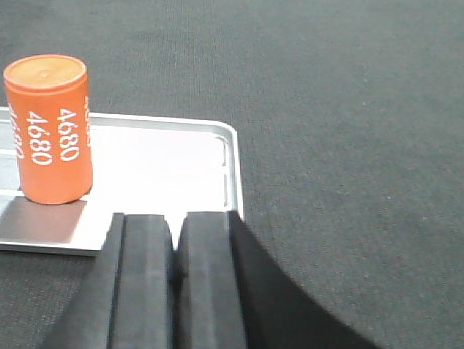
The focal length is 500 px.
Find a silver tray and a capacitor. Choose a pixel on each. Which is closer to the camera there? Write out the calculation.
Silver tray: pixel (151, 166), depth ≈ 34.0 cm
Capacitor: pixel (48, 130), depth ≈ 27.9 cm
Comparison: 27.9 < 34.0
Closer to the camera: capacitor
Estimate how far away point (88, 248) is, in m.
0.268
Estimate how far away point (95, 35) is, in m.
0.553
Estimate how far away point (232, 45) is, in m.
0.543
